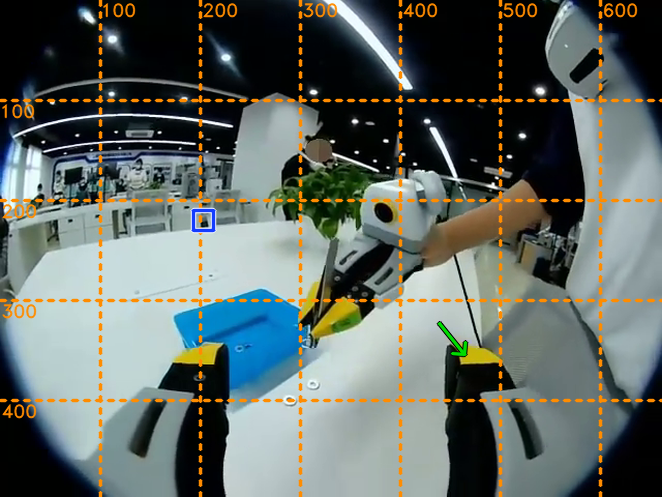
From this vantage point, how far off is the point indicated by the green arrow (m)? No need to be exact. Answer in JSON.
{"result_m": 0.08}
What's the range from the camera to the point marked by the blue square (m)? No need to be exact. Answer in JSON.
{"result_m": 2.48}
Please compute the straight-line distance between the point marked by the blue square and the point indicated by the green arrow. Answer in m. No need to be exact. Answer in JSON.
{"result_m": 3.03}
